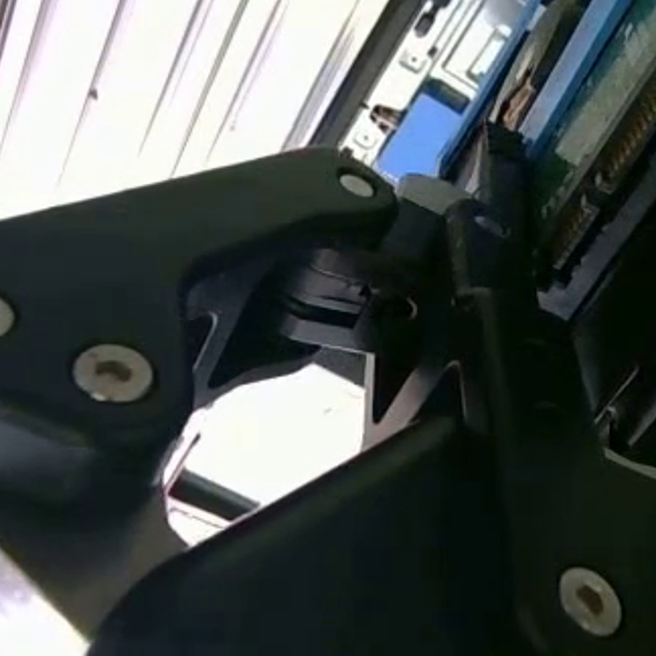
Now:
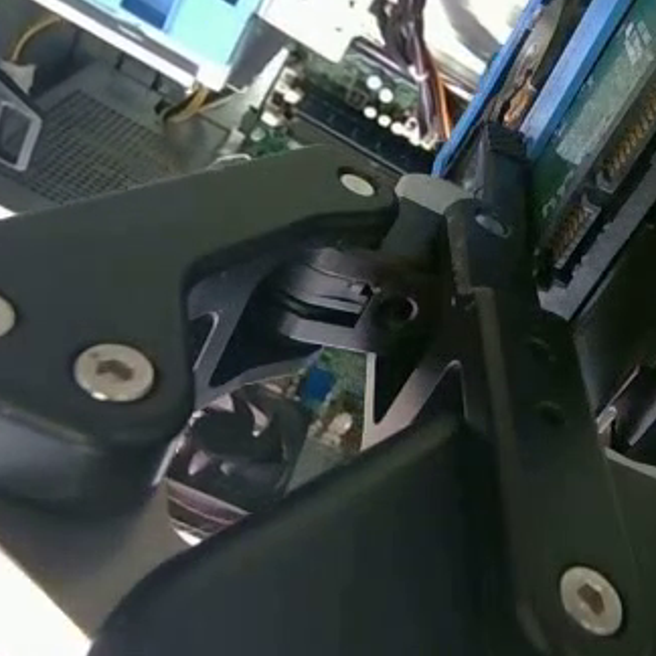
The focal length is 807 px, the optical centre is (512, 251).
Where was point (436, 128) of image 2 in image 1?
hidden
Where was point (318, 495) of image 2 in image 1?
on the gripper
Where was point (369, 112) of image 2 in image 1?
hidden
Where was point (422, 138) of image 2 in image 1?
hidden
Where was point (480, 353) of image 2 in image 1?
on the gripper
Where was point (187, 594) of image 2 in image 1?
on the gripper
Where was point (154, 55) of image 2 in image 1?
hidden
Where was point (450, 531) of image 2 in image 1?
on the gripper
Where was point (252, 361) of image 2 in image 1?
on the gripper
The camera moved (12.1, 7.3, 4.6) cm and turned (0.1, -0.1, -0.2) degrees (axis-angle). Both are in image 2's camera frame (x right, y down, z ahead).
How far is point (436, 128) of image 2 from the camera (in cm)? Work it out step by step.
Same point in image 1: hidden, so can't triangulate
Estimated depth ≈ 42.6 cm
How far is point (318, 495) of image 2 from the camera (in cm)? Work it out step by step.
Same point in image 1: it moves with the camera, so can't triangulate
Estimated depth ≈ 7.0 cm
